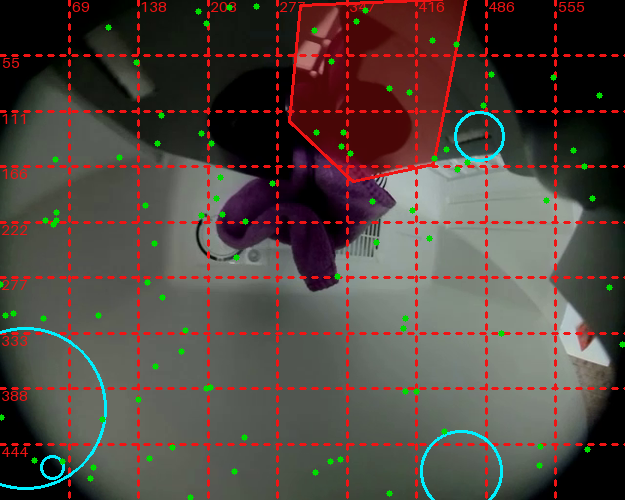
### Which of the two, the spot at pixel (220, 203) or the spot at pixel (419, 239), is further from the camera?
spot at pixel (419, 239)

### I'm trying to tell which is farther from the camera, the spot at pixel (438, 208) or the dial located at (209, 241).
spot at pixel (438, 208)

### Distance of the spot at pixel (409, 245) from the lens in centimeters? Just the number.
15.8

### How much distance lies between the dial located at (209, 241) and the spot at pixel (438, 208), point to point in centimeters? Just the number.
29.1

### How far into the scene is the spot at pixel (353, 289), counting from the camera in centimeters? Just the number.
13.6

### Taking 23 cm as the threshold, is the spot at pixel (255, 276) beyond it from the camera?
no

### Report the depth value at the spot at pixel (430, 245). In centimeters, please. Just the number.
17.2

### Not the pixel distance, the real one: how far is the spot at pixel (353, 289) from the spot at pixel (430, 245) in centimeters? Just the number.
14.2

